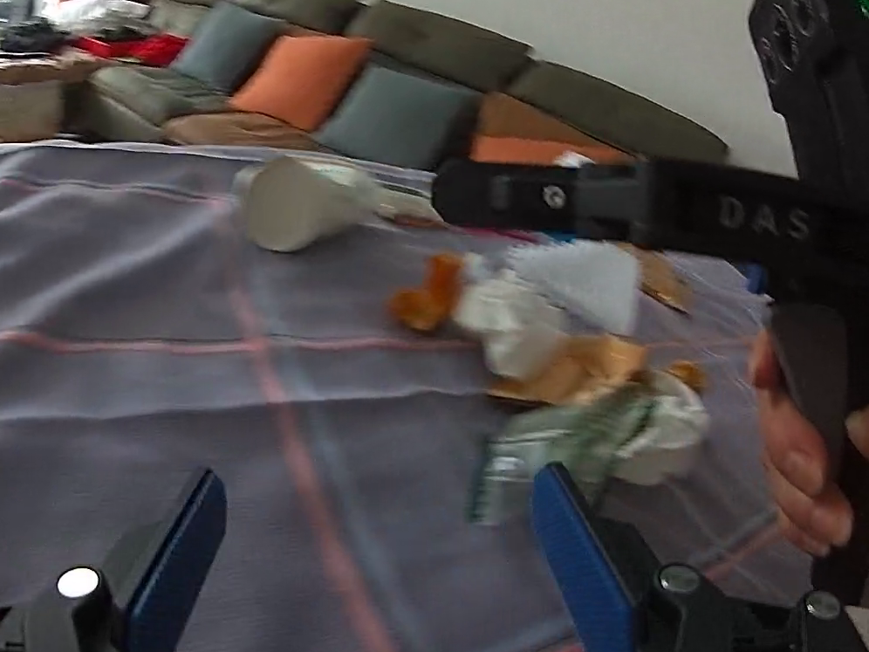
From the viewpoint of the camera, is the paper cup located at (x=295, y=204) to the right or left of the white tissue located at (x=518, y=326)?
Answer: left
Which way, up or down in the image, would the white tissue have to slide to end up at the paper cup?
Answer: up
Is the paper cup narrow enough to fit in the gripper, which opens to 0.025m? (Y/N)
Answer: N
